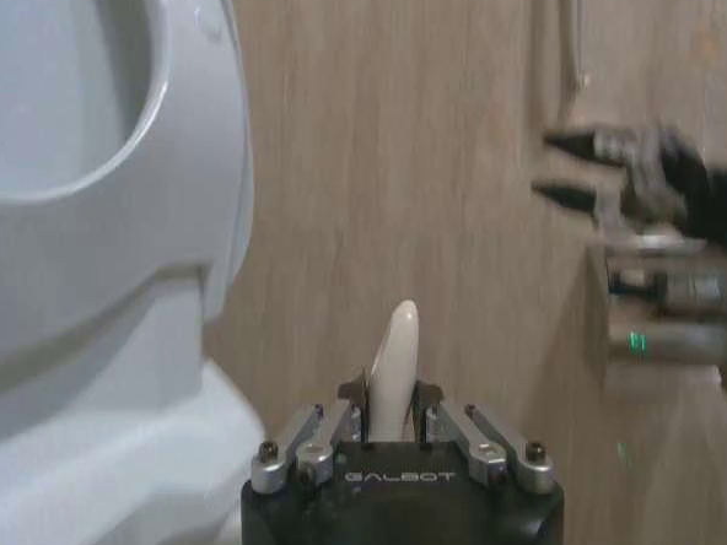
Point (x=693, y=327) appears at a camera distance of 45 centimetres.
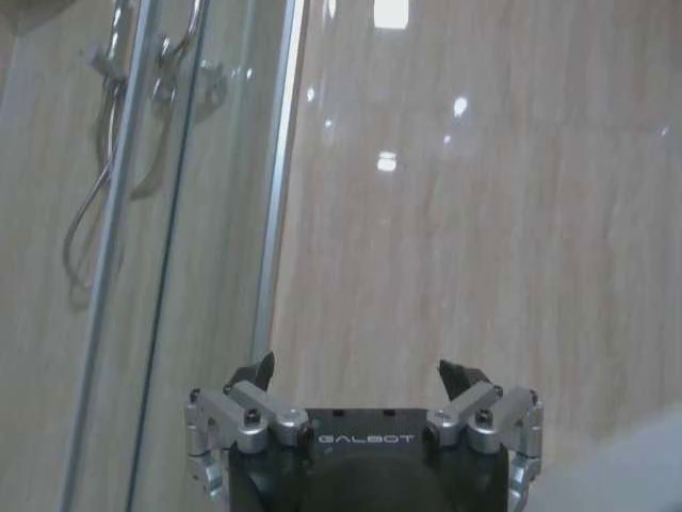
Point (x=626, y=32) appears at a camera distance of 84 centimetres.
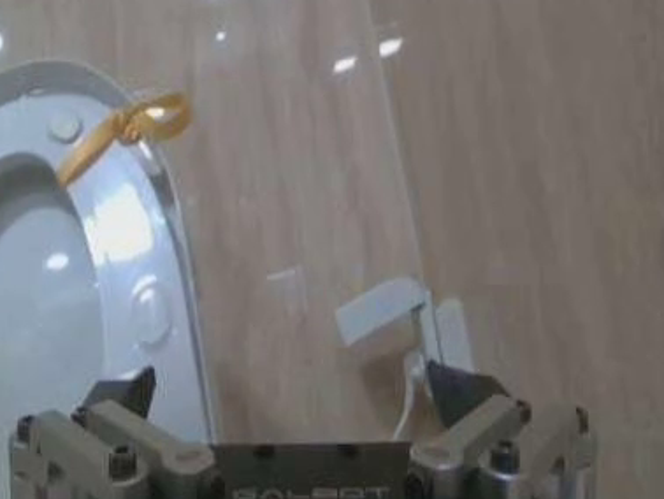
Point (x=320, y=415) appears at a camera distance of 87 centimetres.
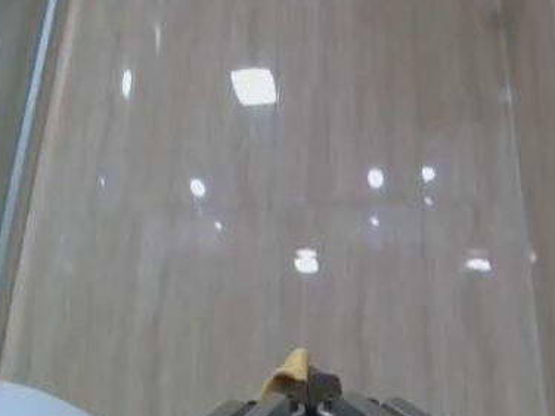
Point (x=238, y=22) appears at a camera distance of 117 centimetres.
